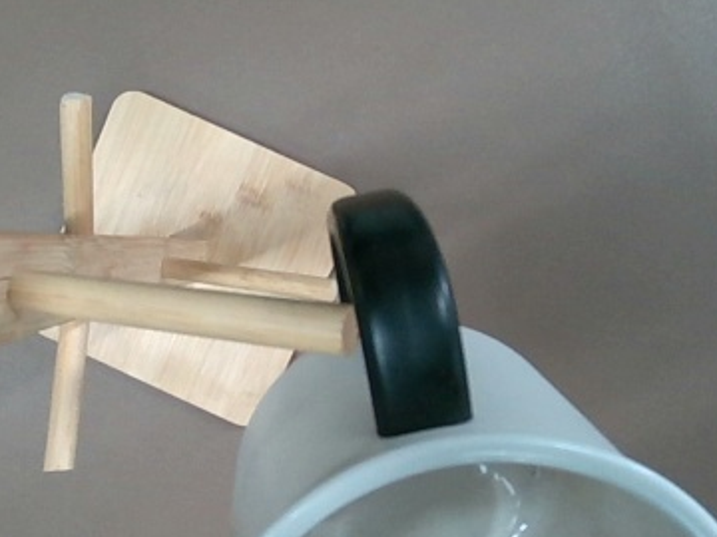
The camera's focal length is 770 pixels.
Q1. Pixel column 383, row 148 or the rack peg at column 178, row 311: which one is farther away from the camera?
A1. Pixel column 383, row 148

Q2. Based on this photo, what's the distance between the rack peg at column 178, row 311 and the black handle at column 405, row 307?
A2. About 1.9 inches

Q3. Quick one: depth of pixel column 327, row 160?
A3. About 18.8 inches

